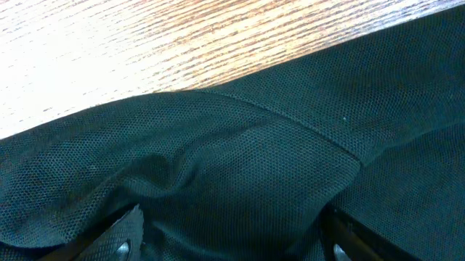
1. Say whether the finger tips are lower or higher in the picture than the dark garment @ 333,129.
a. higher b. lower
b
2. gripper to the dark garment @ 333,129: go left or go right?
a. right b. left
a
